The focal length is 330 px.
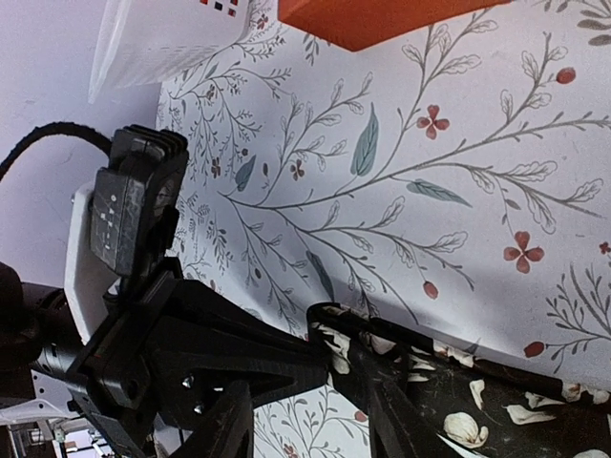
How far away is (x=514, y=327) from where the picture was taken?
9.9cm

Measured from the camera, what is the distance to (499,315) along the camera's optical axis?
10.3 cm

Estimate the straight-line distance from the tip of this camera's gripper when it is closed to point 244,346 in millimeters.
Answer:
47

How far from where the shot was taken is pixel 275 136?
202 mm

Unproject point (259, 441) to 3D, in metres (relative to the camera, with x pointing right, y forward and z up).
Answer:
(-0.042, 0.241, -0.187)

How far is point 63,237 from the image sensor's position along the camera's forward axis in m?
0.430

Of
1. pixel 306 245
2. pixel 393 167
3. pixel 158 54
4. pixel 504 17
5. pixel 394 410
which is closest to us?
pixel 394 410

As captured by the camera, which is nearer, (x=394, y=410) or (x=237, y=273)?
(x=394, y=410)

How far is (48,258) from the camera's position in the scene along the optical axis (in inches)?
16.54

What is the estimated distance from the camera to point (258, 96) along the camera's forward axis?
0.216 metres

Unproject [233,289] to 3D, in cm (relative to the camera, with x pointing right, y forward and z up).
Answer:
(-5.9, 25.2, -5.0)

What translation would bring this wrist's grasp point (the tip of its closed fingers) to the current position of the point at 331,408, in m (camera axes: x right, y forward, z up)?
(0.013, 0.080, -0.056)

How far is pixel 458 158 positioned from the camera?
115 millimetres

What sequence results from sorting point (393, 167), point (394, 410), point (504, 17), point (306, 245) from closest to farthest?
point (394, 410)
point (504, 17)
point (393, 167)
point (306, 245)

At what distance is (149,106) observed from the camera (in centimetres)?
45.7

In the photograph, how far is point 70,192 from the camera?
1.378 ft

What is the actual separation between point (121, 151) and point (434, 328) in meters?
0.138

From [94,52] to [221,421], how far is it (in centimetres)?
52.8

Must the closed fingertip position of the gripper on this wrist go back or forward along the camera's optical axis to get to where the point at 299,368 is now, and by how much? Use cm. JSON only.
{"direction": "forward", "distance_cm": 4.1}

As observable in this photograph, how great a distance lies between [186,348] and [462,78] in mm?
155

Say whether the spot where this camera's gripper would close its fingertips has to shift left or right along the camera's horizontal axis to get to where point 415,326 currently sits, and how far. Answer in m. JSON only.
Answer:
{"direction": "right", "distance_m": 0.046}

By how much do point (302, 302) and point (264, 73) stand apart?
6.13 inches

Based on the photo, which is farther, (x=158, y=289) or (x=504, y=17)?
(x=158, y=289)

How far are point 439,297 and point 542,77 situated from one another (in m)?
0.094

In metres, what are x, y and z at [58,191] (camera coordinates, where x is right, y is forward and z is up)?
(-0.390, 0.407, 0.056)

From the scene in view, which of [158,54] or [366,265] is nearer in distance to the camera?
[366,265]

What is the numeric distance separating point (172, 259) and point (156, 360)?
0.246ft
